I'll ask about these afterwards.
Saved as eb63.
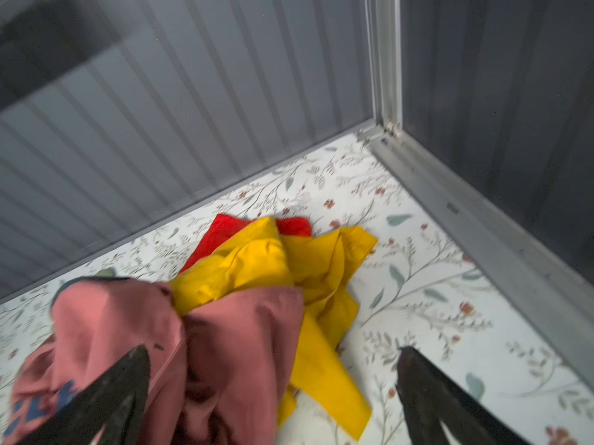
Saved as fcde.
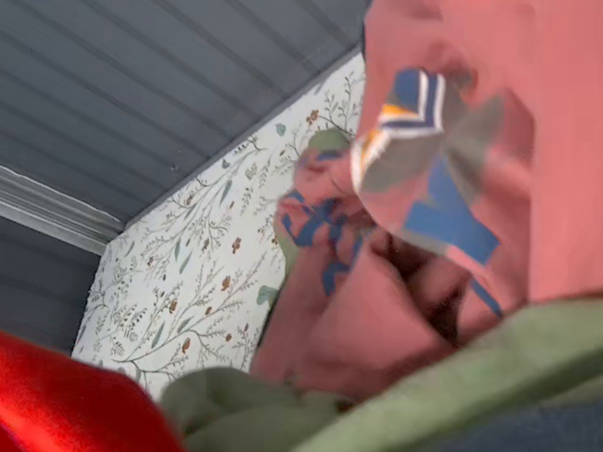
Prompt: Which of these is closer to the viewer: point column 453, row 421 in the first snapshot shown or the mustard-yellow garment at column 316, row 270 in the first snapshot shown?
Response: point column 453, row 421 in the first snapshot shown

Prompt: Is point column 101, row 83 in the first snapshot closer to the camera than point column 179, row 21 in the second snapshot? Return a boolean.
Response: true

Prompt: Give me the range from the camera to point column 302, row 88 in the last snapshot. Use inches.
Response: around 26.6 inches

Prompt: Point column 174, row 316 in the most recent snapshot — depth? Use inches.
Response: around 25.4 inches

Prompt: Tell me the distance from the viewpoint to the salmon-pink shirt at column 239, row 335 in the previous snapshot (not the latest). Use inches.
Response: around 7.8 inches

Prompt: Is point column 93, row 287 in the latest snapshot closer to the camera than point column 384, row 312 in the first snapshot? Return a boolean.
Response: false

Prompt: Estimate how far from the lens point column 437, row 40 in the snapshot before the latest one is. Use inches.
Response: around 12.8 inches

